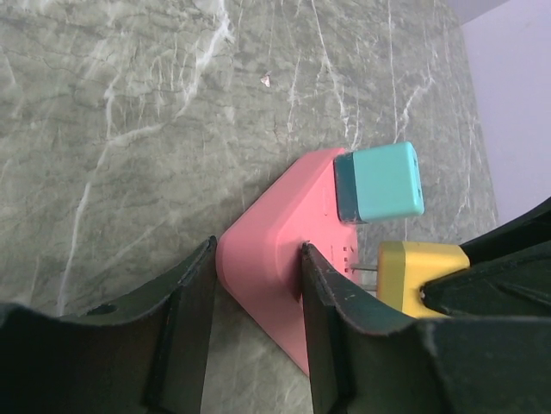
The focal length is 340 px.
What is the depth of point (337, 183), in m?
0.199
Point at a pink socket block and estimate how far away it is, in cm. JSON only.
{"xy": [295, 213], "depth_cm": 15.2}
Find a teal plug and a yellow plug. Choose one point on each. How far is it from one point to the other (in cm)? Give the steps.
Teal plug: at (377, 180), depth ≈ 18.7 cm
Yellow plug: at (408, 263), depth ≈ 17.5 cm
Difference in the image plane ≈ 4.6 cm
Depth difference = 18.7 - 17.5 = 1.2 cm
Distance = √(difference in the image plane² + depth difference²) = √(4.6² + 1.2²) = 4.8 cm
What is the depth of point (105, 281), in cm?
14.2
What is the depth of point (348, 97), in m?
0.309
